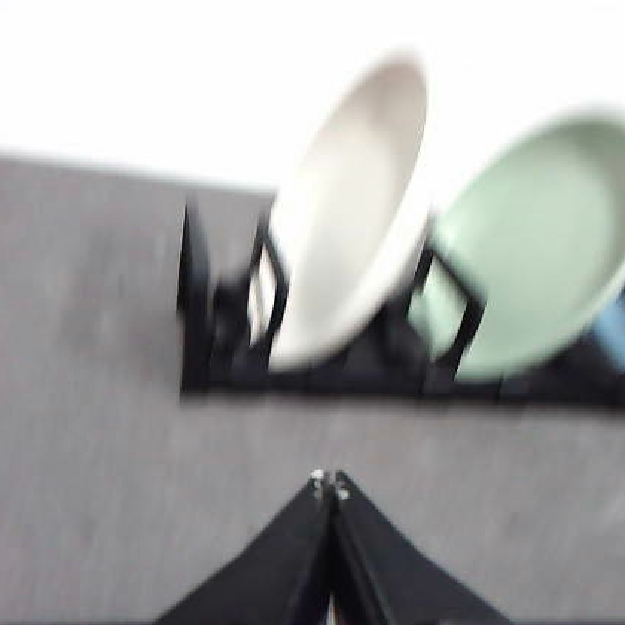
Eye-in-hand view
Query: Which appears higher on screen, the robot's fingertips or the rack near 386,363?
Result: The rack near 386,363 is higher in the camera image.
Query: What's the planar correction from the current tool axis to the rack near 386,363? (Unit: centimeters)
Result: Move the gripper 4.1 centimeters right and 10.4 centimeters down.
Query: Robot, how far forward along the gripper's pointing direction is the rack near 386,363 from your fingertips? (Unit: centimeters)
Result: About 34.3 centimeters.
